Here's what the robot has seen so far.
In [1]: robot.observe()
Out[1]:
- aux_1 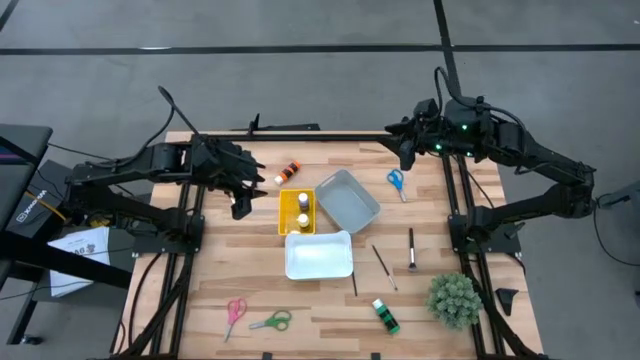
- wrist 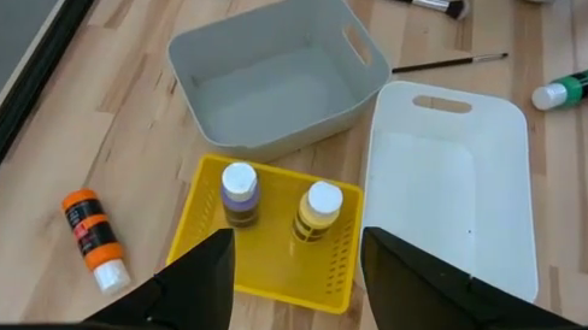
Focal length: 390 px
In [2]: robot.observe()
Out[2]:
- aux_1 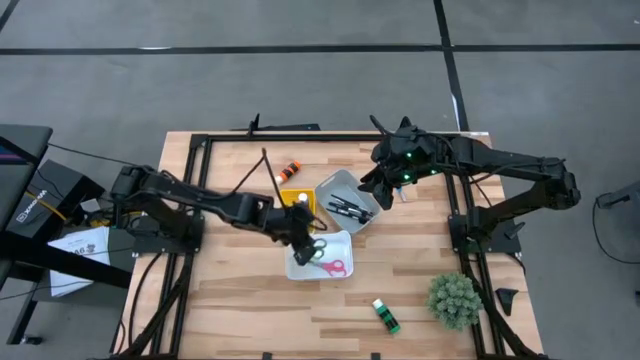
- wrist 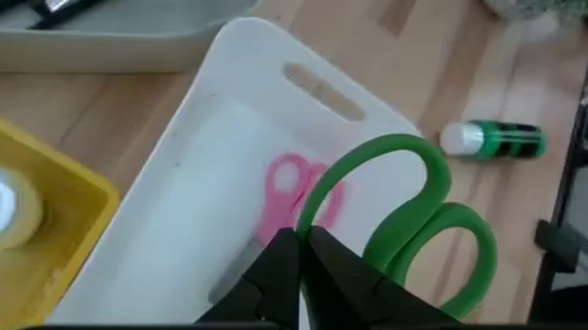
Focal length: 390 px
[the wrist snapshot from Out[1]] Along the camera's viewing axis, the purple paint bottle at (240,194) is 0.302 metres out.
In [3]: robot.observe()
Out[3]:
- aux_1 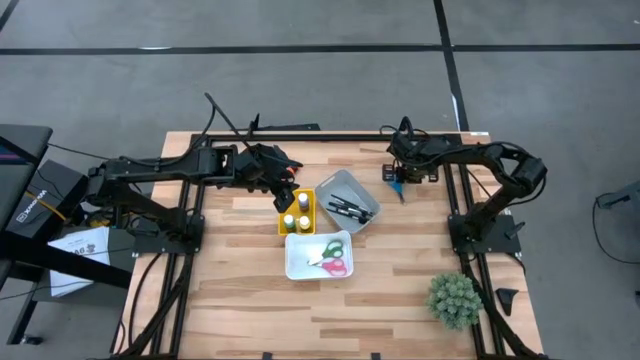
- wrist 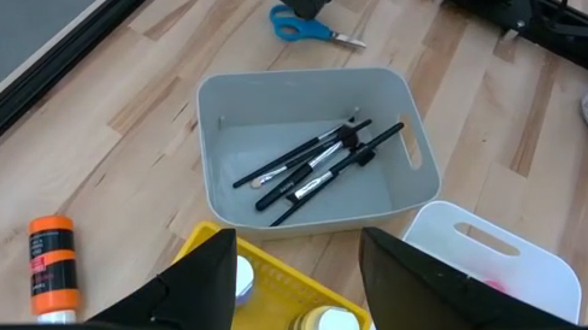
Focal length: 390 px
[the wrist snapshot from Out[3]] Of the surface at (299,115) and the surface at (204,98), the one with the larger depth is the surface at (299,115).
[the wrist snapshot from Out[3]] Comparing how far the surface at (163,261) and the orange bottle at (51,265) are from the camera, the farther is the surface at (163,261).
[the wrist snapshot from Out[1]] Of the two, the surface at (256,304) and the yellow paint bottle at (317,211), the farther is the surface at (256,304).
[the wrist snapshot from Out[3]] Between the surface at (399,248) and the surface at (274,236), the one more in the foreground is the surface at (399,248).
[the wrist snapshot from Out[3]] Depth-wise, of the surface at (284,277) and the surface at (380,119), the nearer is the surface at (284,277).
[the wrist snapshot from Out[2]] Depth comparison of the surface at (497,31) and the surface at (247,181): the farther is the surface at (497,31).
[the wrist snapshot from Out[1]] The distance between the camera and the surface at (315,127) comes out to 0.388 metres.
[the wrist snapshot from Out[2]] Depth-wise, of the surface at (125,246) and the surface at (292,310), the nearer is the surface at (292,310).
